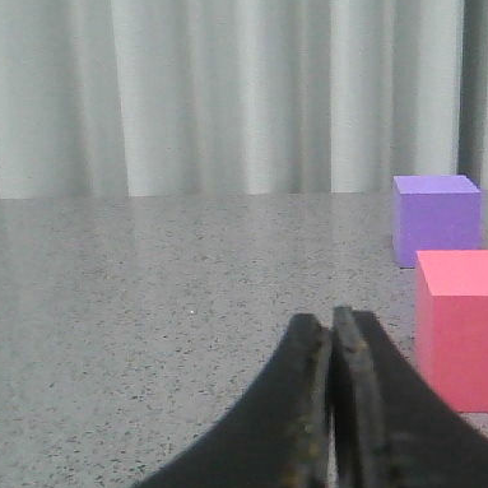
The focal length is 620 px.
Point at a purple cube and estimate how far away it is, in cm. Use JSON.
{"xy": [437, 208], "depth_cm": 47.1}
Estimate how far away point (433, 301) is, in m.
0.284
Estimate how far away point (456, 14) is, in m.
0.672
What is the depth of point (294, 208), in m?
0.663
